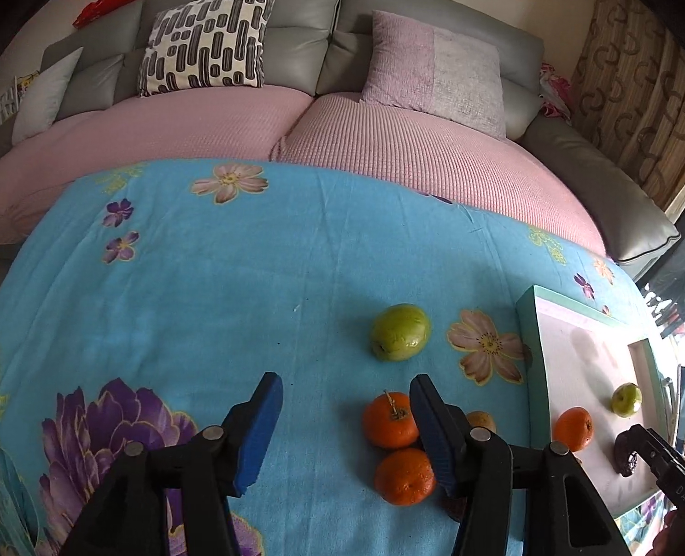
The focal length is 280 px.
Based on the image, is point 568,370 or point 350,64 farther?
point 350,64

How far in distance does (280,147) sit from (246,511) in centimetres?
48.4

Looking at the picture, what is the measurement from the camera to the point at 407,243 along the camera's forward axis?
272 millimetres

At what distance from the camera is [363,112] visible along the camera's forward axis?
1.717 ft

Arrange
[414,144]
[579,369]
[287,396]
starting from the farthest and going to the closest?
[414,144] → [579,369] → [287,396]

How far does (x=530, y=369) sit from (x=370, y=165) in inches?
12.94

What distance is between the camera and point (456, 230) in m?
0.304

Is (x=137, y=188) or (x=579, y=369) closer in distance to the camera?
(x=579, y=369)

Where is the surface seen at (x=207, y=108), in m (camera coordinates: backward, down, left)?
(-0.461, -0.359, 0.276)

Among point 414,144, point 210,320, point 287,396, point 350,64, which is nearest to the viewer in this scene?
point 287,396

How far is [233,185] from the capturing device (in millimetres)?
287

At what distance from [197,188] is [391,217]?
0.709 feet

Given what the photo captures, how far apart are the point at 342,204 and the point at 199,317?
0.182m

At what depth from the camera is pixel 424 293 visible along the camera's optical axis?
23.7cm

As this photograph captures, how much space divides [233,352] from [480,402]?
184mm

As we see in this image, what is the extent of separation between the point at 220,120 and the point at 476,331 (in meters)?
0.523

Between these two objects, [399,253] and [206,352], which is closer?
[206,352]

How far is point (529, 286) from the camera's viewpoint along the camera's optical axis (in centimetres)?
27.1

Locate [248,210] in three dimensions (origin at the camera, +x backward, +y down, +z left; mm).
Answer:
(-265, -69, 93)

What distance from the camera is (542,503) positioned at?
0.042m

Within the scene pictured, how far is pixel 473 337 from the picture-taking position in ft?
0.714

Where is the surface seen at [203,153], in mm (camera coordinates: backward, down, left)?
(-370, -196, 212)

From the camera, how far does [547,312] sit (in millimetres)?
243
